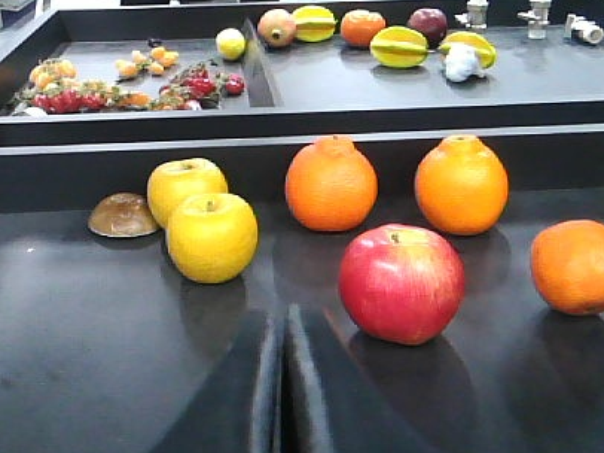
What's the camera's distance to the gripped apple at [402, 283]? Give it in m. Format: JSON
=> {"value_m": 0.547}
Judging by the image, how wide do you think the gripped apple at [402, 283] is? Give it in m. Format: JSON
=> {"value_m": 0.095}
